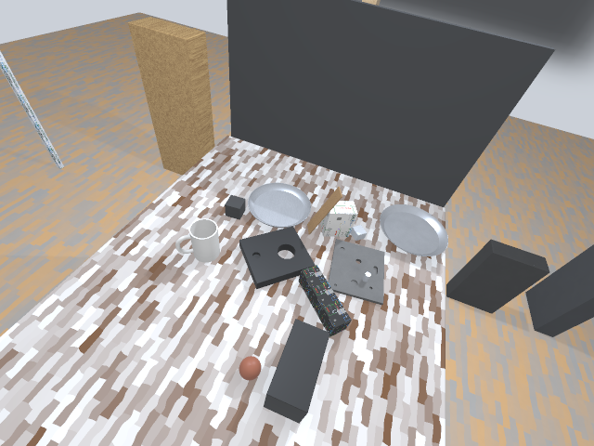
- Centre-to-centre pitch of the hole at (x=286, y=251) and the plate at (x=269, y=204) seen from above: 18.7 centimetres
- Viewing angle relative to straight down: 43°
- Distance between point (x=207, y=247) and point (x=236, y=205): 17.3 centimetres
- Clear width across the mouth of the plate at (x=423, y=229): 21.3 centimetres
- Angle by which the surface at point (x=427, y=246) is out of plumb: 90°
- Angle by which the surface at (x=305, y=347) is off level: 0°
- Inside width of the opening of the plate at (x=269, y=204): 19.2 centimetres
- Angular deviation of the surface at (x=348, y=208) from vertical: 90°
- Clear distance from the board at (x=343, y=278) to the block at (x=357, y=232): 1.9 centimetres
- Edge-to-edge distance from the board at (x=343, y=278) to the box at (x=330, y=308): 1.2 centimetres
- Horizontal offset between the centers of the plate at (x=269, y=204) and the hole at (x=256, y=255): 21.3 centimetres
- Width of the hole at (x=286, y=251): 4.9 centimetres
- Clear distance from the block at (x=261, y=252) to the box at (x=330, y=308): 1.3 centimetres
